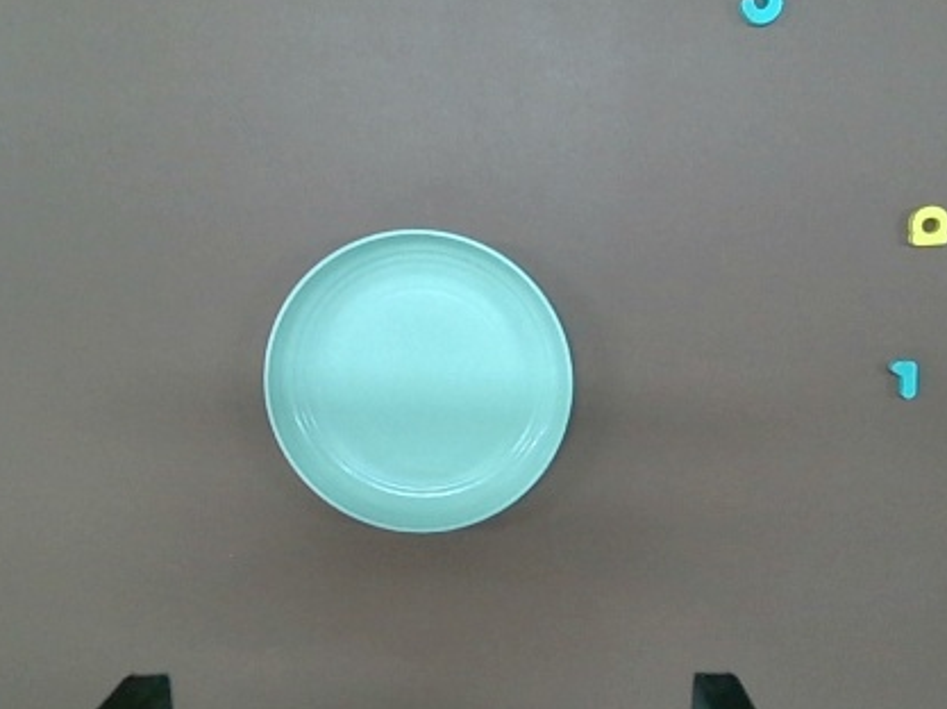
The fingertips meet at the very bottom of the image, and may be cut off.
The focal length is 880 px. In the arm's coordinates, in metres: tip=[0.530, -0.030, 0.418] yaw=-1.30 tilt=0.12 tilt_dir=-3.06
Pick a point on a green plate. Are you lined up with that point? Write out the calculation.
Green plate: at (418, 380)
Going straight down, the gripper lands at: (489, 324)
Error right in the picture: about -0.047 m
Error up in the picture: about -0.037 m
Picture right, in the arm's axes = (cos(yaw), sin(yaw)) = (cos(-1.30), sin(-1.30)) = (0.267, -0.964)
Picture up, in the arm's axes = (-sin(yaw), cos(yaw)) = (0.964, 0.267)
Move = error right * picture right + error up * picture up = -0.047 * (0.267, -0.964) + (-0.037) * (0.964, 0.267) = (-0.048, 0.035) m
Target = tip + move = (0.530, -0.030) + (-0.048, 0.035) = (0.482, 0.005) m
Length of the move = sqrt((-0.048)^2 + 0.035^2) = 0.059 m
Lined up (within 0.02 m)? 0.059 >= 0.02, so no
